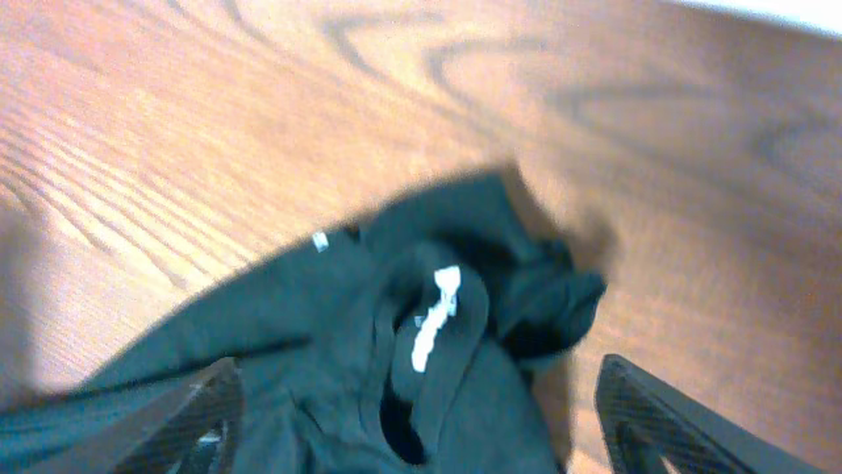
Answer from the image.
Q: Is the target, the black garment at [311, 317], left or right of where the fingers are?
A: Relative to my fingers, the black garment at [311, 317] is on my left.
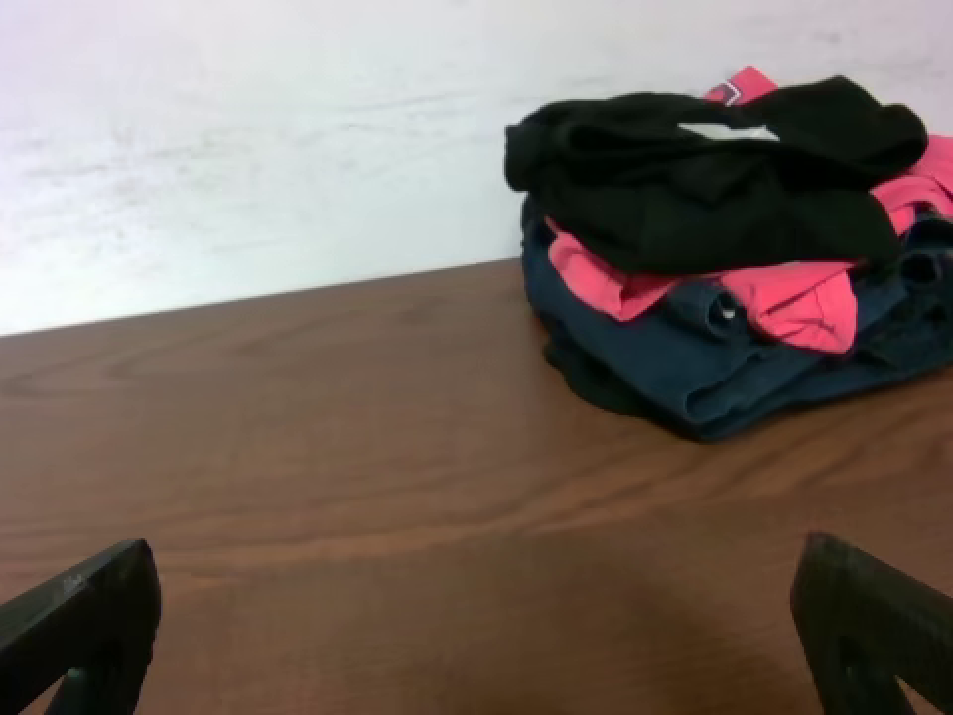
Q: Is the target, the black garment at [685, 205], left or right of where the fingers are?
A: Relative to my fingers, the black garment at [685, 205] is on my right.
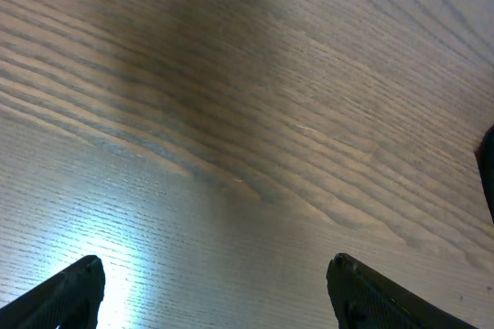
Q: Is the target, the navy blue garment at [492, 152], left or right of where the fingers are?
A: Relative to my fingers, the navy blue garment at [492, 152] is on my right.
